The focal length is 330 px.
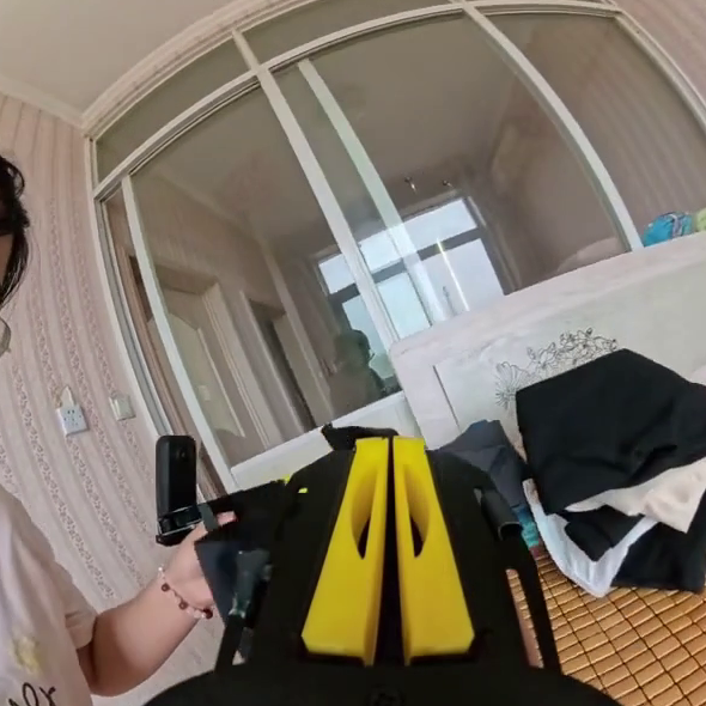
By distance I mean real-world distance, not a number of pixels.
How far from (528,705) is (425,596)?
0.099 feet

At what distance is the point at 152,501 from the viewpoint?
4.106ft

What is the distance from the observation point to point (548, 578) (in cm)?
48.2

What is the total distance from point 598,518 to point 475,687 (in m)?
0.56

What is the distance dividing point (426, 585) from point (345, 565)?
0.061ft

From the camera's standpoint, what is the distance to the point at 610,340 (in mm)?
853

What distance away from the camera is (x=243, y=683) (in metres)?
0.04

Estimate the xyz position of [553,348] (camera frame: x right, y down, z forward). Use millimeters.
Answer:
(594, -37, 901)

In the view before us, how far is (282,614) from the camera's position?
5.2 cm

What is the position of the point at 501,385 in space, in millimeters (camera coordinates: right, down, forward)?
(445, 85, 942)

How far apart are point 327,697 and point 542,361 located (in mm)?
1043

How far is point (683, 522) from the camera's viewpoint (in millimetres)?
286

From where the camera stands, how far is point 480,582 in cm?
5.5

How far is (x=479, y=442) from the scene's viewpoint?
0.74 meters

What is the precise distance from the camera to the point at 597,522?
392 mm

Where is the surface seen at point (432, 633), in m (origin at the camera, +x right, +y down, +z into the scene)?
(0.014, 0.051, 0.046)
